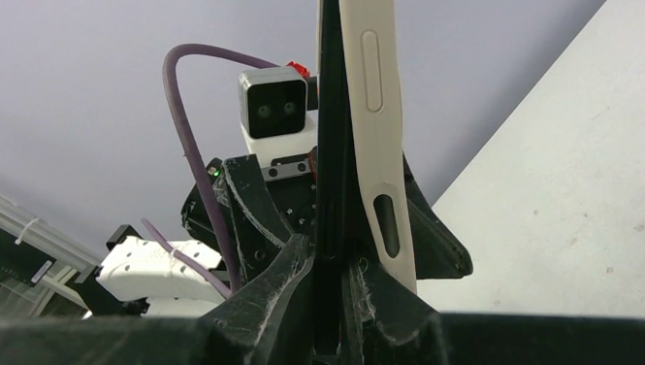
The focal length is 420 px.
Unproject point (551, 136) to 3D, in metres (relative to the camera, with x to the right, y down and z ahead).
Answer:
(0.311, -0.062, 0.561)

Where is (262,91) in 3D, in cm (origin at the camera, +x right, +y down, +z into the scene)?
(-3.9, -5.8, 27.5)

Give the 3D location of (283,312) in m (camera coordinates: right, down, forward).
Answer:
(-0.007, 0.024, 0.079)

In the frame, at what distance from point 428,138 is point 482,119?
0.332 feet

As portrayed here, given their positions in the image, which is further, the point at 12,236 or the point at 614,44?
the point at 12,236

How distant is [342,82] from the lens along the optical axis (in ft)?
0.351

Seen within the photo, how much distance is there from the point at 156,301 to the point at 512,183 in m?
0.486

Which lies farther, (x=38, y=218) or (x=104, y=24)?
(x=38, y=218)

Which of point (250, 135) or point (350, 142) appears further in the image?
point (250, 135)

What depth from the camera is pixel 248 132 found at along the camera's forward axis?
0.944 ft

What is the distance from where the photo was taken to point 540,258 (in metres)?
0.444

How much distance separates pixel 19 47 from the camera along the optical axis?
653mm

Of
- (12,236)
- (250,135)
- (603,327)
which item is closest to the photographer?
(603,327)

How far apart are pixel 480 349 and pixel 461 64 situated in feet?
2.459

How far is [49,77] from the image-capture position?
2.197 feet

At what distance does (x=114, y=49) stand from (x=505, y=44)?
633mm

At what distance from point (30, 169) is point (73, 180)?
6.9cm

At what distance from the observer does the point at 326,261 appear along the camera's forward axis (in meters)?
0.120

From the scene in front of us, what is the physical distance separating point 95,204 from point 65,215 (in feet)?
0.189

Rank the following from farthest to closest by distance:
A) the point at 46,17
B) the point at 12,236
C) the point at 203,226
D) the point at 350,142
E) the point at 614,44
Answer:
the point at 12,236, the point at 46,17, the point at 614,44, the point at 203,226, the point at 350,142

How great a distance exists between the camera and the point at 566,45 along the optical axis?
2.311 ft

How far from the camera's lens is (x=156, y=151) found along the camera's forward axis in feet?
2.358

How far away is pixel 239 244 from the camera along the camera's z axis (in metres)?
0.252
